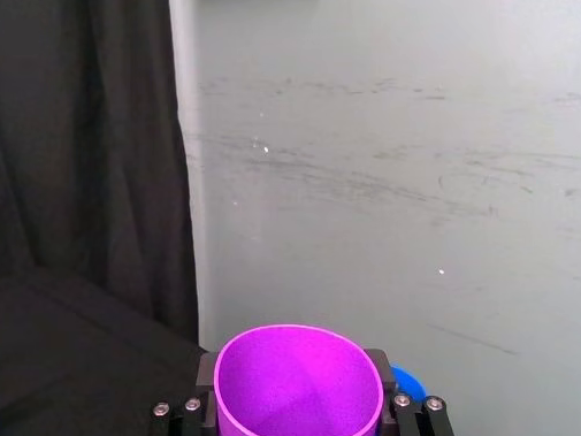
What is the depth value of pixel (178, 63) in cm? It's roughly 84.7 centimetres from the lens.
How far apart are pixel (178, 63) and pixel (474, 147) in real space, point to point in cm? Best guess: 55.5 centimetres.
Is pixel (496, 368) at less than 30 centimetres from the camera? nope
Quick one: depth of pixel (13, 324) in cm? Pixel (13, 324) sits about 60.0 centimetres away.
